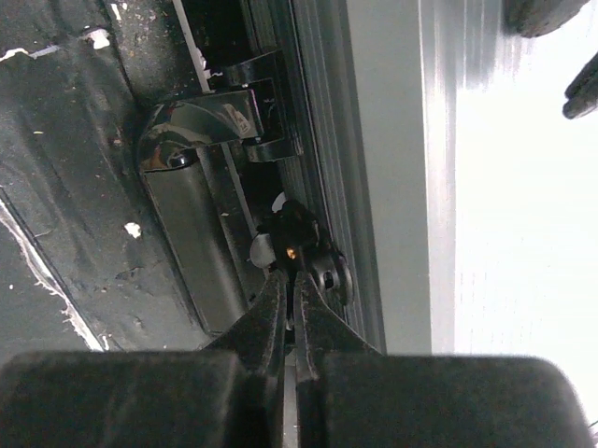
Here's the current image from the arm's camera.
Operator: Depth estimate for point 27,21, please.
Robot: 13.7 cm
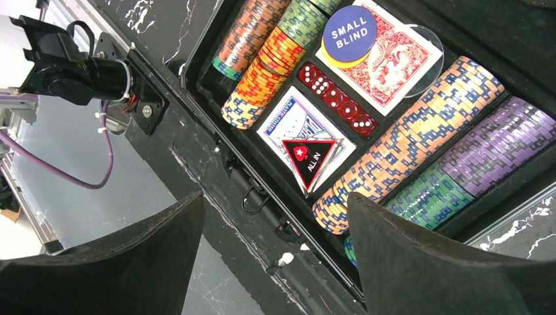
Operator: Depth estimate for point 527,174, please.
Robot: 19.6 cm
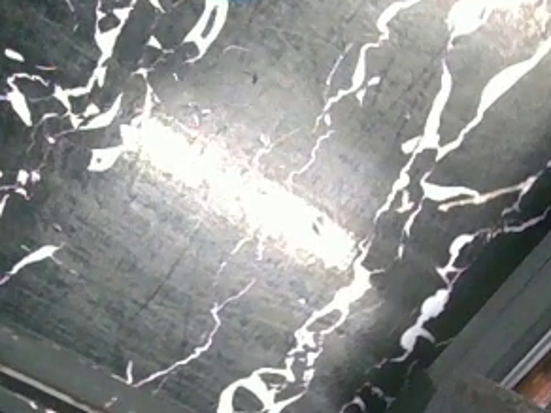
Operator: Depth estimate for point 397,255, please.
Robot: 31.2 cm
